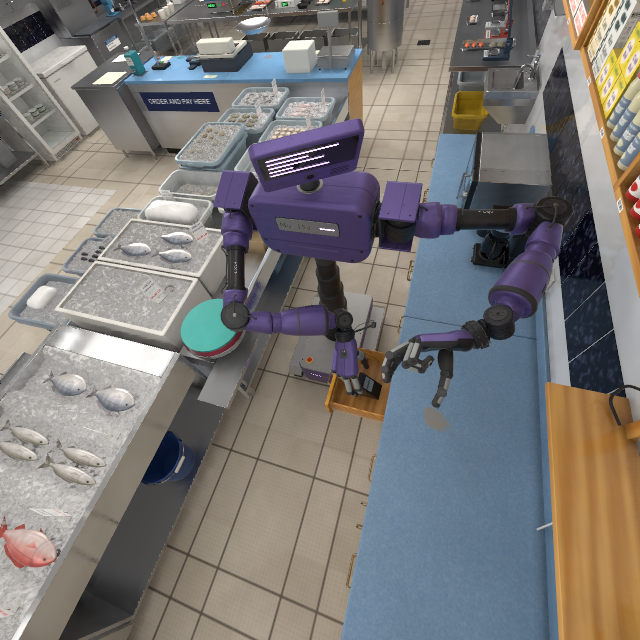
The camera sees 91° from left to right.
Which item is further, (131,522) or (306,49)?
(306,49)

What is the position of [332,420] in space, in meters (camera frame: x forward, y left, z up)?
(2.147, -0.086, -0.689)

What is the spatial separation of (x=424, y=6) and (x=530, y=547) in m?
8.497

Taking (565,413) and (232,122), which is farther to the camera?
(232,122)

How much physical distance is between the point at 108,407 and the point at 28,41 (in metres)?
6.163

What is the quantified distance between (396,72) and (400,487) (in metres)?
5.672

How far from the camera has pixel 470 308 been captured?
162.8 cm

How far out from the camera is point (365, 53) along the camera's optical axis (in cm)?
522.6

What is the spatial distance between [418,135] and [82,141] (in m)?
5.017

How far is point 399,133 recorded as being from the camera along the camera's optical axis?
152.11 inches

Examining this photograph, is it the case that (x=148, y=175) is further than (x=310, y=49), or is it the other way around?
(x=148, y=175)

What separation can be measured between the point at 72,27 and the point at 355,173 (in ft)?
21.148

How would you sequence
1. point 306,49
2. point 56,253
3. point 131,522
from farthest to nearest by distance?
point 56,253
point 306,49
point 131,522

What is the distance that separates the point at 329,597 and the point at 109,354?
1740 mm

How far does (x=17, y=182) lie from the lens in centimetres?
443.7

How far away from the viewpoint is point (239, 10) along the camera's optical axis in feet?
14.458

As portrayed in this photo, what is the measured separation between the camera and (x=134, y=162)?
14.156 ft

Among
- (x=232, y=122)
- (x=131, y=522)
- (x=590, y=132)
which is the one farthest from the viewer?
(x=232, y=122)

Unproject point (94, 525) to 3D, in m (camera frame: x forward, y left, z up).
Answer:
(1.290, 0.929, -0.847)

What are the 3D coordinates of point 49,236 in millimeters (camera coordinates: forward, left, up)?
(3668, 3169, 978)

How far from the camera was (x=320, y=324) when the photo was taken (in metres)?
1.323

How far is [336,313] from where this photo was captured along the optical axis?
1382 millimetres

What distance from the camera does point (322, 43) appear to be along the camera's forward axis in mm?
4899
